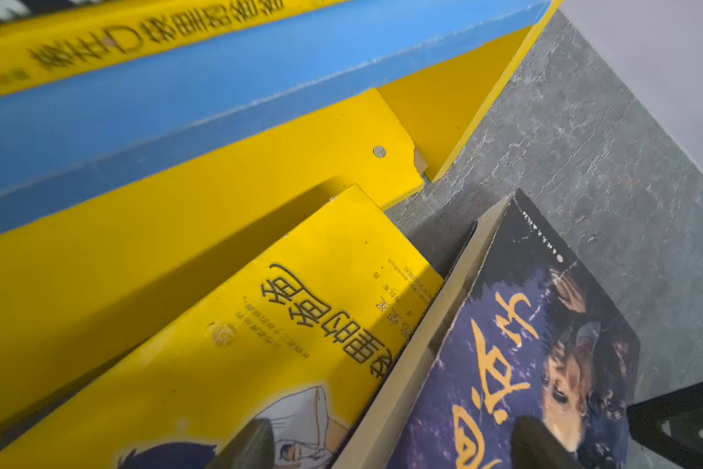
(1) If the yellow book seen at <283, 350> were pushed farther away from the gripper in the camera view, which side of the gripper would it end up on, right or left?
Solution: left
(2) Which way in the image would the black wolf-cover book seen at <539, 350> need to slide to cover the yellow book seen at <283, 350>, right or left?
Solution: left
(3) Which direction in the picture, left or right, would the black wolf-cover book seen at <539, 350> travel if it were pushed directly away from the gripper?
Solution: right
